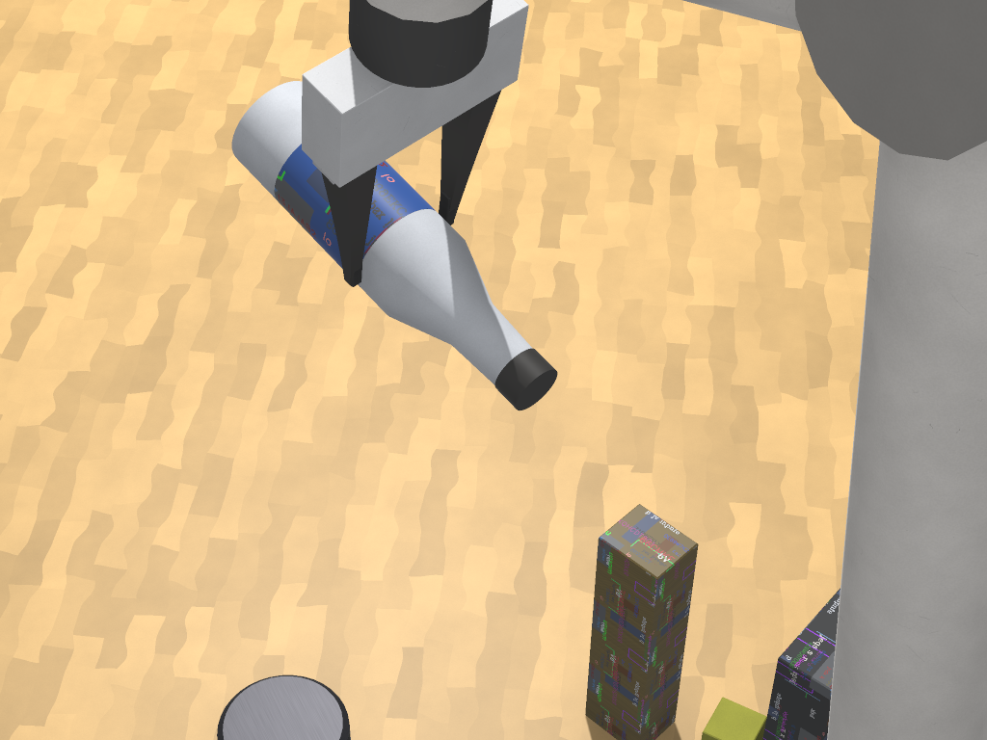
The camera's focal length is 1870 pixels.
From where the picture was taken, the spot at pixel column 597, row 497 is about 1393 millimetres away.
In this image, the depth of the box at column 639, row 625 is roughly 1144 millimetres.
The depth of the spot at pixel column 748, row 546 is 1360 millimetres.
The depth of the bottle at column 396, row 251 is 1014 millimetres.
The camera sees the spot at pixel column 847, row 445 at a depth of 1433 millimetres.
